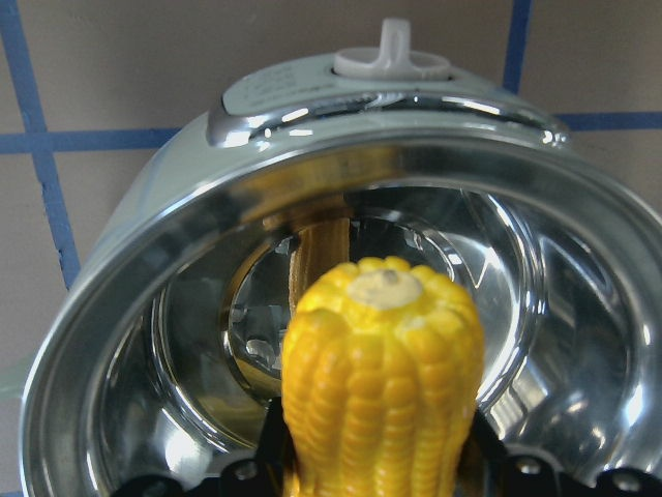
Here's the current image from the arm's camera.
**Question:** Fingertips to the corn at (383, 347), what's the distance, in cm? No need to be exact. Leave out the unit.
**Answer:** 6

